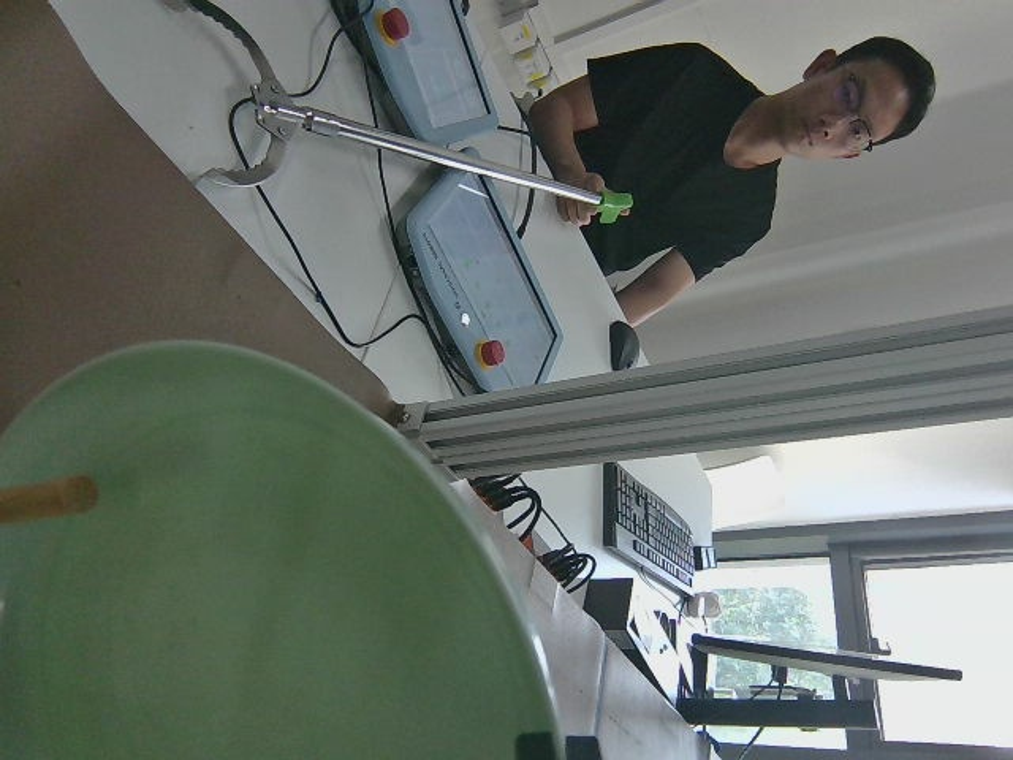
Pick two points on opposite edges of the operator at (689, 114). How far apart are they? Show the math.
Actual span ~ 43.7 cm
Opposite edges: (635, 49), (772, 215)
Apparent span = sqrt((772 - 635)**2 + (215 - 49)**2) = 215 px
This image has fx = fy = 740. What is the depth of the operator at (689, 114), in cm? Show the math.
Distance = focal length * actual span / apparent span = 740 * 43.7 / 215 = 150.4 cm
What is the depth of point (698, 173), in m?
1.458
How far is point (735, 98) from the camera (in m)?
1.406
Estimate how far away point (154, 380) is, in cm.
19.7
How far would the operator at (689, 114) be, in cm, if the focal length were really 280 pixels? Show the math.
Distance = focal length * actual span / apparent span = 280 * 43.7 / 215 = 56.9 cm
